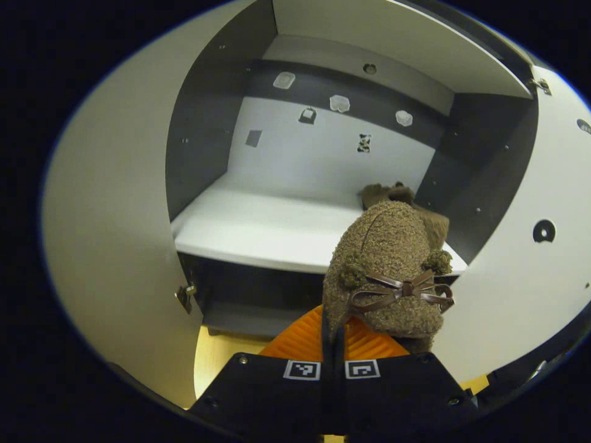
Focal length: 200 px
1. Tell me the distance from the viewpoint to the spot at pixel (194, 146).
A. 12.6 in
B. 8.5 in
B
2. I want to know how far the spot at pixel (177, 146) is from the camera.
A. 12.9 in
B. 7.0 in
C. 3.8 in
B
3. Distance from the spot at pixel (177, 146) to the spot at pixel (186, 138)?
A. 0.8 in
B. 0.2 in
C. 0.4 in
A
